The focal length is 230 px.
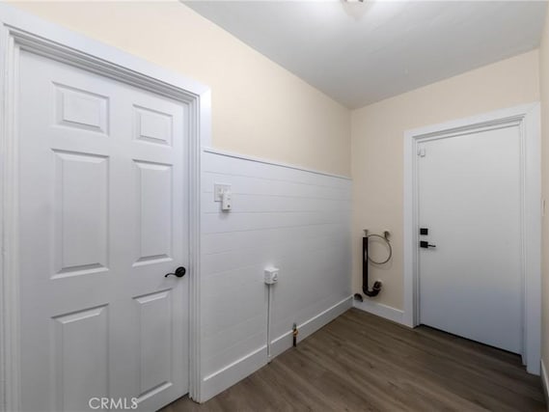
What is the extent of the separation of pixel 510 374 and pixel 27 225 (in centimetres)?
324

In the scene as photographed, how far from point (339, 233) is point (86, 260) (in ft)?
7.77

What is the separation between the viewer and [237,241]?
171 cm

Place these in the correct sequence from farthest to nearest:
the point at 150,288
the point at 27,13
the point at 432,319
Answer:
the point at 432,319, the point at 150,288, the point at 27,13

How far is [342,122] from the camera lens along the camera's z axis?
2875 millimetres

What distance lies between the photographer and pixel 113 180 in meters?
1.24

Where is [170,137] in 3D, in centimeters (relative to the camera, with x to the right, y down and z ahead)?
(-67, -44, 146)

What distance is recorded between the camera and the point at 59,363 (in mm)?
1111

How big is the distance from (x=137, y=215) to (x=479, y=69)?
3.05m

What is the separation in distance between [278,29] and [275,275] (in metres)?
1.85

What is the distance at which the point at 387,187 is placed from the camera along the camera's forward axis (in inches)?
106

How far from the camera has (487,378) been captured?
5.76 ft

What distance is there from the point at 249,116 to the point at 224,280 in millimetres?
1254

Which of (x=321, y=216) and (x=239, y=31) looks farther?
(x=321, y=216)

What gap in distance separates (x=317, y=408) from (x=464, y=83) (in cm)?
295

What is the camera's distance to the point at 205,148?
4.96 ft

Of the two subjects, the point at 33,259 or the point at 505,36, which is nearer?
the point at 33,259

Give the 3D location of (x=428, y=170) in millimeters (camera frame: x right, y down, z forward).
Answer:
(1629, -378, 2478)

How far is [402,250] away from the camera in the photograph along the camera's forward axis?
2.57 m

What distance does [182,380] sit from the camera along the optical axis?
1.52 metres

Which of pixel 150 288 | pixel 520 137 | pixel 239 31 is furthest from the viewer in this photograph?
pixel 520 137

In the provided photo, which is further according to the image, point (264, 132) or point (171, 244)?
point (264, 132)

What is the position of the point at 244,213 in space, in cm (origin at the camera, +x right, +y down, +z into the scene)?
(-23, 6, 175)
